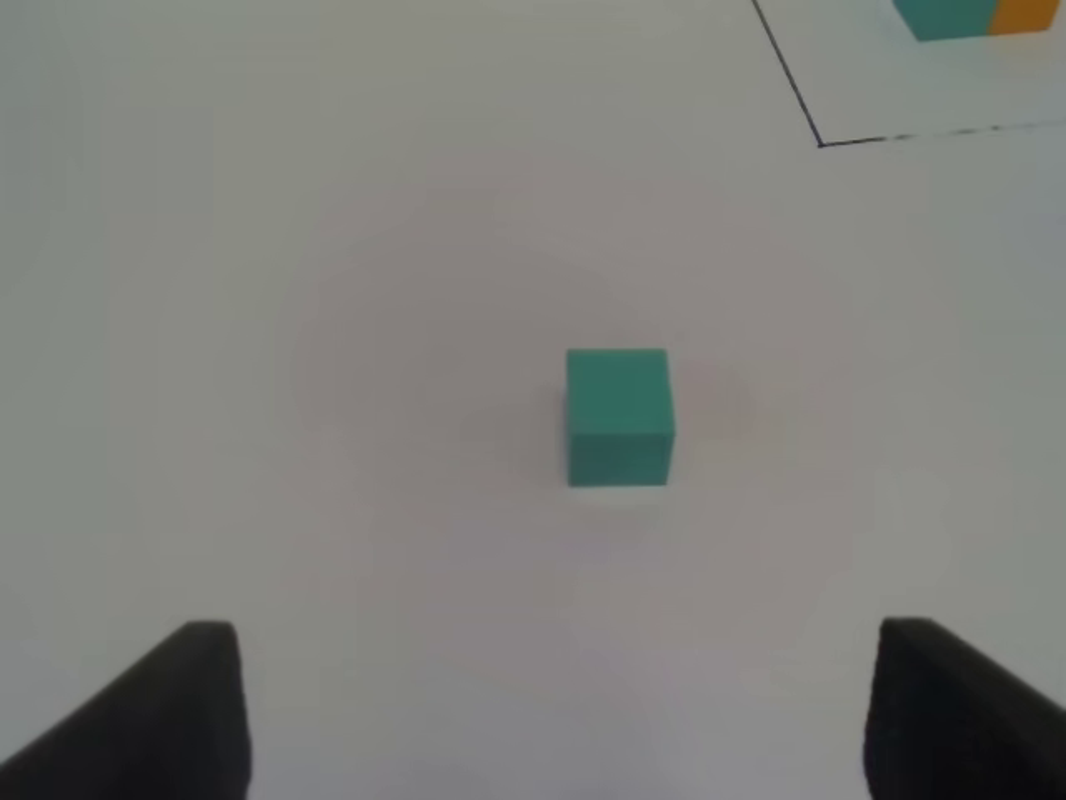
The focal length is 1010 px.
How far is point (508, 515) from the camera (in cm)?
38.2
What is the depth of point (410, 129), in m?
0.51
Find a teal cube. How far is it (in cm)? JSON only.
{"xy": [620, 400], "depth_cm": 36.1}
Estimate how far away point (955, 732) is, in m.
0.10
